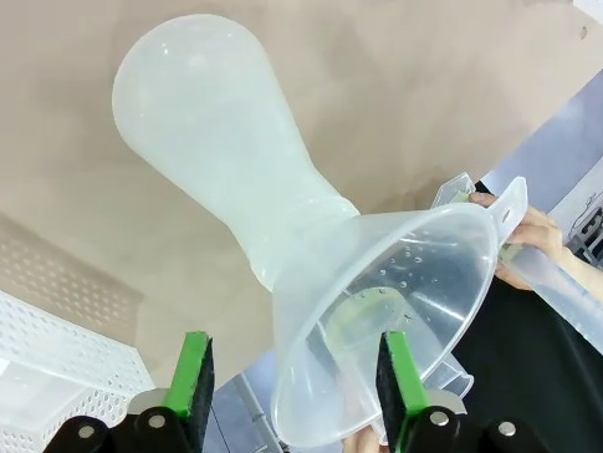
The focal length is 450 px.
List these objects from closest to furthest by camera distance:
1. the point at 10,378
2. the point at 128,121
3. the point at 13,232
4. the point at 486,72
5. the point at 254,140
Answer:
the point at 254,140 → the point at 128,121 → the point at 13,232 → the point at 10,378 → the point at 486,72

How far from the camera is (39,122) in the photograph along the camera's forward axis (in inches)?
9.52

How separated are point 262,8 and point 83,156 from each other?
0.15 metres

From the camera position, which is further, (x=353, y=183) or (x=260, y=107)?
(x=353, y=183)

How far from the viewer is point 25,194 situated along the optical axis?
0.869ft

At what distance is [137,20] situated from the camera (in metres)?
0.24

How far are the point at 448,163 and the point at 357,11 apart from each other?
230mm

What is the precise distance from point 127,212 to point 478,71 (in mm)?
349

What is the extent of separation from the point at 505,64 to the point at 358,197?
21.4 cm

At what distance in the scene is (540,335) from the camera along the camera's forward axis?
48.7 centimetres

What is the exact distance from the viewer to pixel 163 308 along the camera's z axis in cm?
40.5

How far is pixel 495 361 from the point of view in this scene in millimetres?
494

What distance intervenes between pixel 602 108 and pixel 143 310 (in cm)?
328.2

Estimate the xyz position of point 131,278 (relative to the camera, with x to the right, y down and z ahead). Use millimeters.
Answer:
(-145, 44, 363)

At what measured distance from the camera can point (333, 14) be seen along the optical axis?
0.976 feet

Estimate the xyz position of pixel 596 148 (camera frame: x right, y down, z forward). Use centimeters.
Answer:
(228.3, -61.6, 293.2)

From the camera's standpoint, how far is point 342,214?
0.17 meters

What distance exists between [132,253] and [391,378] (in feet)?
0.91

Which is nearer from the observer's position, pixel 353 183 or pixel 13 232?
pixel 13 232

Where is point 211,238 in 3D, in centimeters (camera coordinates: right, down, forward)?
(-7.7, 1.0, 38.0)

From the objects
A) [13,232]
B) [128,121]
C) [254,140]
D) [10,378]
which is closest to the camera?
[254,140]

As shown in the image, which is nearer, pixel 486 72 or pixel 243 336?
pixel 486 72

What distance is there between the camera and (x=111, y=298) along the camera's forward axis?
1.198 ft
